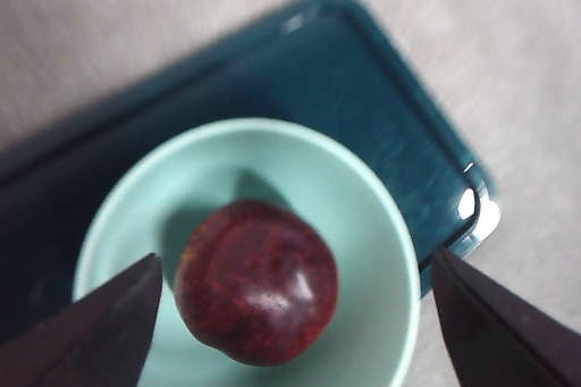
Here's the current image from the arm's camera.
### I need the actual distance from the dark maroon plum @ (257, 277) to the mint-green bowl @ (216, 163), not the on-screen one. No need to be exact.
Around 67mm

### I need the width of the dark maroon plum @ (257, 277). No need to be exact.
Around 60mm

